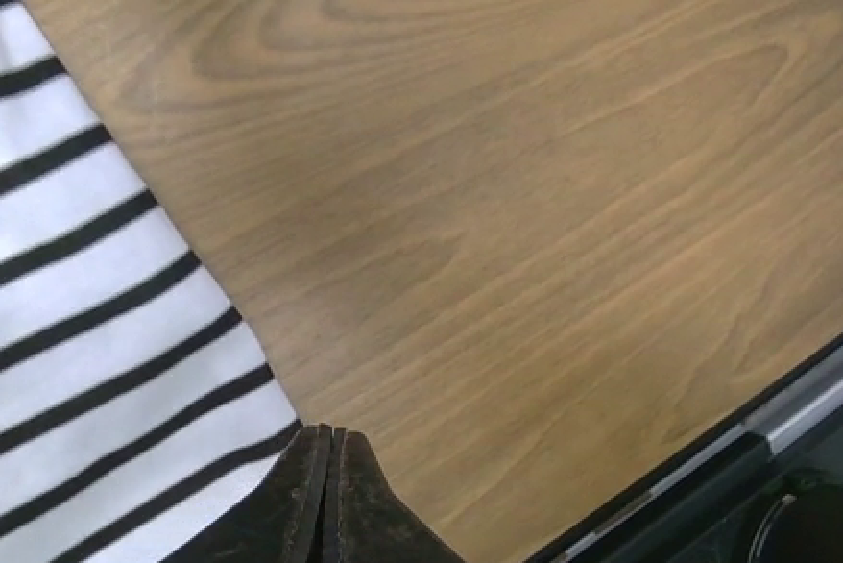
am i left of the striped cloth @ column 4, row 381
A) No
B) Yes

A

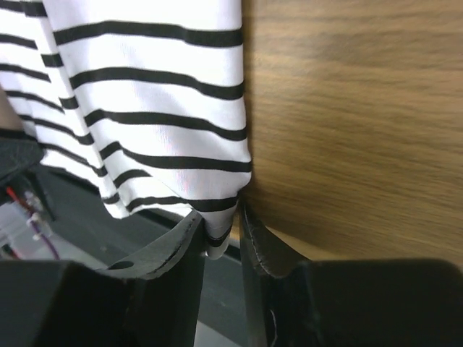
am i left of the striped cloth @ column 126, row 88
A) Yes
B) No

B

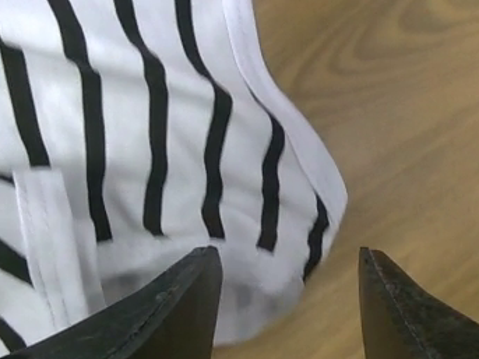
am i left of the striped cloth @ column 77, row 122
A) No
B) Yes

A

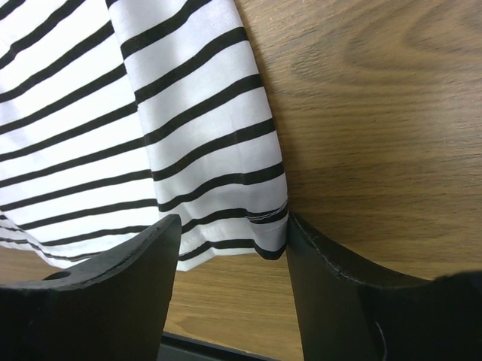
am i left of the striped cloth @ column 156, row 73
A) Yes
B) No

B

